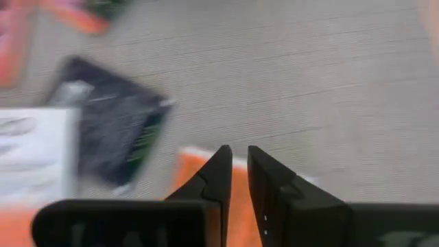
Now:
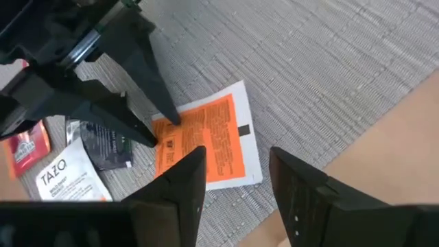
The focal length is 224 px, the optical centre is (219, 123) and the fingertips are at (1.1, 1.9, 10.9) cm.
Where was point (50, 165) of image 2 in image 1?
[4, 112]
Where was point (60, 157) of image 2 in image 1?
[29, 112]
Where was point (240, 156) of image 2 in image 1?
out of view
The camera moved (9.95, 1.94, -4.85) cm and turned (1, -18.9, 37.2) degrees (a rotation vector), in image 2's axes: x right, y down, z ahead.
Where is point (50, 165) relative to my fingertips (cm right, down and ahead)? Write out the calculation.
Same point in image 1: (4, 112)
Lens distortion: small
Without the rotation = (4, 112) rotated by (-1, 18.9, -37.2) degrees = (140, 204)
Shift in x = 140 - 50 = 90 px
Pixels from centre = 140 - 219 = -79 px
Depth = (focal length * move right - pixels from centre * move ahead) / shift = (224 * 9.95 - (-79) * (-4.85)) / 90 = (2228.8 - 383.15) / 90 = 1845.65 / 90 = 20.5 cm
Right of the camera ≈ -15.6 cm
Down from the camera ≈ 4.0 cm
From the fingertips = (right, down, depth) - fingertips = (-15.6, 4.0, 20.5) - (1.1, 1.9, 10.9) = (-16.7, 2.1, 9.6) cm
If I closed now, would that point be between the fingertips? no
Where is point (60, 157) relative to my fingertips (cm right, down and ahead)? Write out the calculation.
Same point in image 1: (29, 112)
Lens distortion: small
Without the rotation = (29, 112) rotated by (-1, 18.9, -37.2) degrees = (153, 194)
Shift in x = 153 - 60 = 93 px
Pixels from centre = 153 - 219 = -66 px
Depth = (focal length * move right - pixels from centre * move ahead) / shift = (224 * 9.95 - (-66) * (-4.85)) / 93 = (2228.8 - 320.1) / 93 = 1908.7 / 93 = 20.5 cm
Right of the camera ≈ -14.7 cm
Down from the camera ≈ 3.2 cm
From the fingertips = (right, down, depth) - fingertips = (-14.7, 3.2, 20.5) - (1.1, 1.9, 10.9) = (-15.8, 1.3, 9.6) cm
If I closed now, would that point be between the fingertips? no
